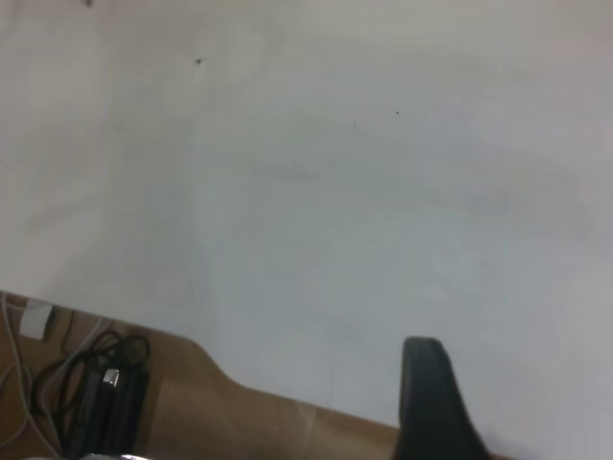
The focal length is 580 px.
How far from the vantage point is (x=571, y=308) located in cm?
43.3

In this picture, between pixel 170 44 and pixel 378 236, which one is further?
pixel 170 44

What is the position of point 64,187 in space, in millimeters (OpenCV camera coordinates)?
(-207, -42, 514)

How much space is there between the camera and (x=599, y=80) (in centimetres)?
48.5

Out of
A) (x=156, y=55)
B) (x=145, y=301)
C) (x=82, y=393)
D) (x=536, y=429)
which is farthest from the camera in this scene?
(x=82, y=393)

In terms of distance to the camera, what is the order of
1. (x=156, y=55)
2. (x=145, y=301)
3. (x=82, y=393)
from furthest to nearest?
(x=82, y=393)
(x=156, y=55)
(x=145, y=301)

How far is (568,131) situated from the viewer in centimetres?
47.5

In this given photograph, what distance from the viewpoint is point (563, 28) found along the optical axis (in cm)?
50.5

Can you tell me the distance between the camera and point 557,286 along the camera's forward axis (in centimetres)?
43.9

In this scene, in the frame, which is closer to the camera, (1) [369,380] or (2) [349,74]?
(1) [369,380]

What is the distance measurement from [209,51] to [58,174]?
176 millimetres

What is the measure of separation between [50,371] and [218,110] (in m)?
1.105

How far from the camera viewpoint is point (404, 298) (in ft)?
1.476

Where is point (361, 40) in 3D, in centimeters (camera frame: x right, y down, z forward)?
(5.4, -17.4, 52.5)

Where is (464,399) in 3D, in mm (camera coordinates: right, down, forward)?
(117, 118, 423)

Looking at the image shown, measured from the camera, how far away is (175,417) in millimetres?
1373

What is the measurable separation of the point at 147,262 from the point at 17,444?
1.115 meters

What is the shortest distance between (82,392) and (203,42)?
3.280 feet

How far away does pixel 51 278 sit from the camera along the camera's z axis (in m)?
0.490

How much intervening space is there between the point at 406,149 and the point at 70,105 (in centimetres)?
30.8

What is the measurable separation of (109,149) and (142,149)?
30mm

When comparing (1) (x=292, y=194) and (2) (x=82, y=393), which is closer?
(1) (x=292, y=194)

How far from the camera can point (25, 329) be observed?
56.11 inches
